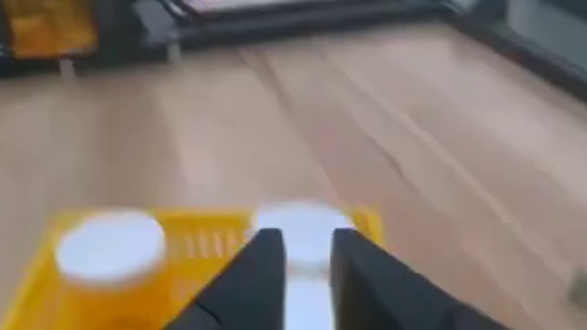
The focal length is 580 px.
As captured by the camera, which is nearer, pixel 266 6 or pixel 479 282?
pixel 479 282

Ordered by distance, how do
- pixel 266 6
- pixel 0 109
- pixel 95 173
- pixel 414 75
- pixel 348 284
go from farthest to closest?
1. pixel 266 6
2. pixel 414 75
3. pixel 0 109
4. pixel 95 173
5. pixel 348 284

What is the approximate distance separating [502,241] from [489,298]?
1.97 inches

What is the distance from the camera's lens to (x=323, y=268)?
0.23 meters

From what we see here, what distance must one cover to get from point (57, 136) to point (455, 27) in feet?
1.45

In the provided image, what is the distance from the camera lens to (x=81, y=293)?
228mm

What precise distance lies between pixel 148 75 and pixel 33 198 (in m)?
0.21

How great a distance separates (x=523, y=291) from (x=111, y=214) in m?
0.22

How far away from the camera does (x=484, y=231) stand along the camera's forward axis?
1.176 ft

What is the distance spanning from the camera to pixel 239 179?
405 millimetres

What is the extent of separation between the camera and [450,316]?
7.1 cm

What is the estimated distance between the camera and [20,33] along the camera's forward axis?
0.711 feet

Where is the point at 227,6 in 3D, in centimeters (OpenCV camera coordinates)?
(-7.9, -18.7, 68.2)

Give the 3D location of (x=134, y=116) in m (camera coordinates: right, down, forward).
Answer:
(-0.135, -0.041, 0.485)

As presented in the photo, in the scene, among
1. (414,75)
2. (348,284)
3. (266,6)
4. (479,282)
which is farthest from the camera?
(266,6)

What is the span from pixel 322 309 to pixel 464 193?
211 mm

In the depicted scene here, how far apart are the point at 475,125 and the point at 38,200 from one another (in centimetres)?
33.3

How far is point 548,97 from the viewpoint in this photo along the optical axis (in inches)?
20.15

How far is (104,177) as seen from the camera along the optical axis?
0.41 metres

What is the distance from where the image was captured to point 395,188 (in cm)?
39.5

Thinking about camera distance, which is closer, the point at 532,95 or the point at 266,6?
the point at 532,95

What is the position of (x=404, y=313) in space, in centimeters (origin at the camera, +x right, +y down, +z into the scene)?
(1.3, 1.8, 7.2)

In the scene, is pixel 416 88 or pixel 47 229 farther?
pixel 416 88
